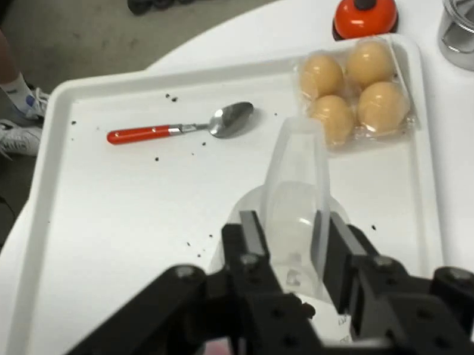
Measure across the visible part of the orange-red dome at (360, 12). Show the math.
Physical size ≈ 6.5 cm
Edge pixels: (334, 17), (395, 7)
Size in pixels = √((395 - 334)² + (17 - 7)²) = 62 px
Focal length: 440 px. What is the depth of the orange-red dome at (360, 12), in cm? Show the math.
Depth = focal length · physical size / size in pixels = 440 · 6.5 / 62 = 46.1 cm
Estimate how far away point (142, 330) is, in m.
0.097
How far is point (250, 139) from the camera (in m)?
0.493
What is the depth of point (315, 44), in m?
0.506
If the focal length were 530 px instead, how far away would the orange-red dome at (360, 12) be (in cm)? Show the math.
Depth = focal length · physical size / size in pixels = 530 · 6.5 / 62 = 55.6 cm
